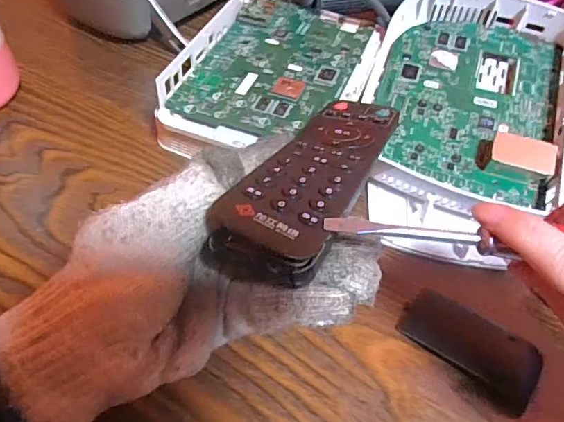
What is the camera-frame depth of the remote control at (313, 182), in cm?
23.4
